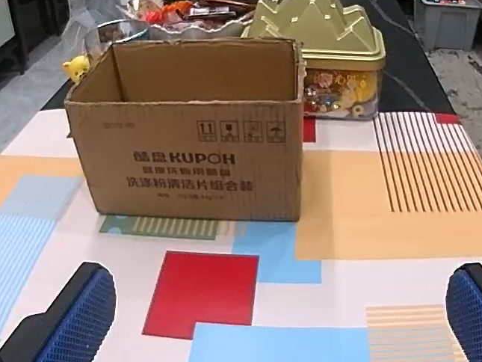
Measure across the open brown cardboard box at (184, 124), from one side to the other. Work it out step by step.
Actual span: about 20.6 cm
Opposite edges: (183, 218), (185, 43)
Span in pixels = sqrt((185 - 183)^2 + (218 - 43)^2) = 175 px
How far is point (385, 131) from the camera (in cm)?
63.9
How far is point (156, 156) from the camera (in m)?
0.45
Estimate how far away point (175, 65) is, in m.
0.55
